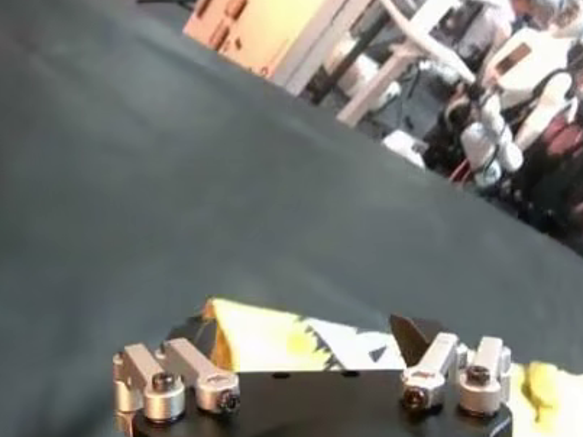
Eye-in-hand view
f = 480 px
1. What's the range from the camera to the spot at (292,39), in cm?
Approx. 120.6 cm.
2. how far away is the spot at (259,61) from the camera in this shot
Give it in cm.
Approx. 132.7 cm.
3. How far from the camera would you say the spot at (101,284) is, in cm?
Approx. 26.2 cm.
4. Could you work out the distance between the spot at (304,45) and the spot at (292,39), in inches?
Approx. 1.3 in.
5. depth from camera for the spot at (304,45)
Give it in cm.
Approx. 121.4 cm.
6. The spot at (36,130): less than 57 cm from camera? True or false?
True.
